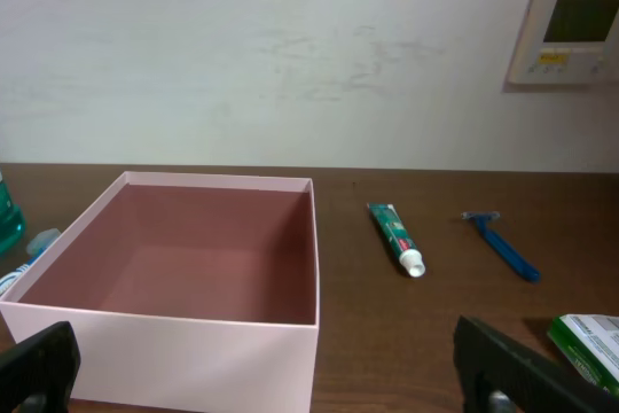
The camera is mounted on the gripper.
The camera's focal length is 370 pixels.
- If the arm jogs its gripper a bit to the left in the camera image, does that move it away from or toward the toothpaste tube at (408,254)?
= away from
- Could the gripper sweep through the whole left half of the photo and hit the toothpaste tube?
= no
